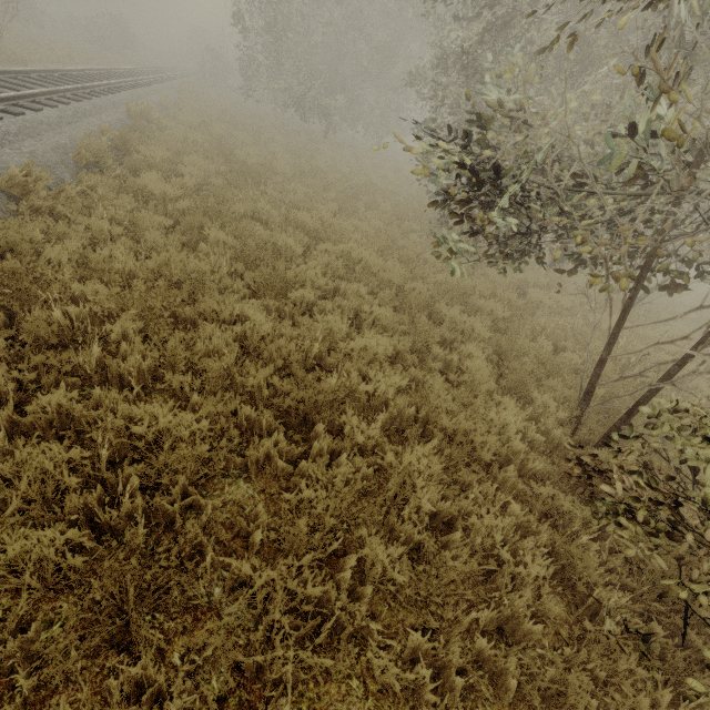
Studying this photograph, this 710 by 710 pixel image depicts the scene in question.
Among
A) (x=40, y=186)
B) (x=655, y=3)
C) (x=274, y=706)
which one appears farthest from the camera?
(x=40, y=186)

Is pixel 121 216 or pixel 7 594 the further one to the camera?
pixel 121 216

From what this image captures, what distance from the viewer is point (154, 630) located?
7.34 ft

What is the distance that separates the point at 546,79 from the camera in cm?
1061

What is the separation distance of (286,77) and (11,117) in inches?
662

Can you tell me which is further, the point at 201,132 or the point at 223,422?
the point at 201,132

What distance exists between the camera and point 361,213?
1115 centimetres

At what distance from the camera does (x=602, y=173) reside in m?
5.36

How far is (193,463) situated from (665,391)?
7276mm

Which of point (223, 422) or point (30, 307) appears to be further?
point (30, 307)

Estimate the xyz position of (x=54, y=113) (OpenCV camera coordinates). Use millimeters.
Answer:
(-7634, -6138, 9031)

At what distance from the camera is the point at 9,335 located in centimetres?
360

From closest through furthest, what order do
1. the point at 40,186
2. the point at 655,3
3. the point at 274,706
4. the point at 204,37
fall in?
the point at 274,706 < the point at 655,3 < the point at 40,186 < the point at 204,37

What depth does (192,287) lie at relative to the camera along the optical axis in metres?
5.03

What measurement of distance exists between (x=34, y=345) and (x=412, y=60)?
93.0 ft

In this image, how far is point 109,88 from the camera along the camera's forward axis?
14.4 meters

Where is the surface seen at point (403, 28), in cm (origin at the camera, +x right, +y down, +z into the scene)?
(294, -1987, 2159)

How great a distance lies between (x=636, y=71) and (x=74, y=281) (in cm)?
550

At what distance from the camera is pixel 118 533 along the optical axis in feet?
8.36

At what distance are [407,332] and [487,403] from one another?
1.96m

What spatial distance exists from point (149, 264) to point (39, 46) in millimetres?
29606

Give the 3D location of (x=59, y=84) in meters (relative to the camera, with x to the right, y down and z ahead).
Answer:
(-9.93, -9.07, 11.92)

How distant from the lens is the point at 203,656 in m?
2.03
